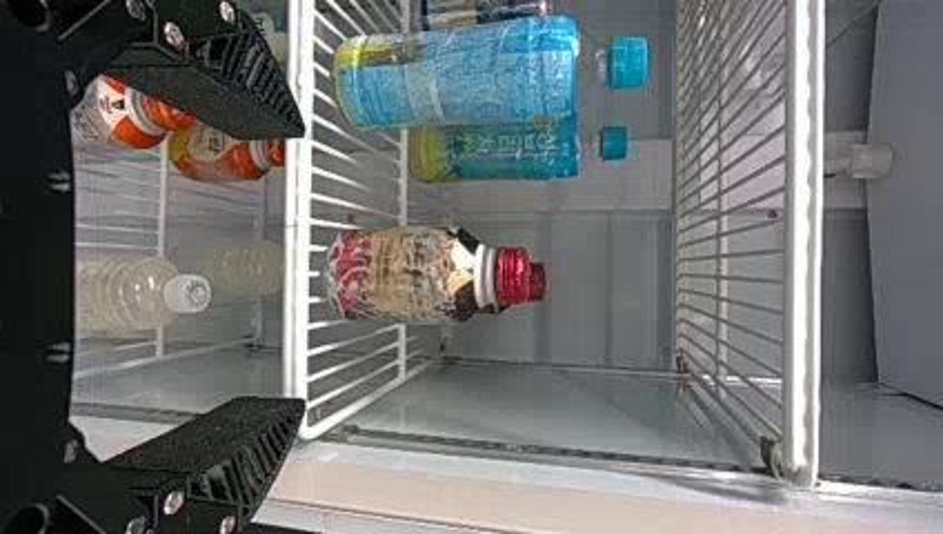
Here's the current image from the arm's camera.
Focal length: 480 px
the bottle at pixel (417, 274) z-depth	11.9 inches.
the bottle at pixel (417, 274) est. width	2.5 inches.
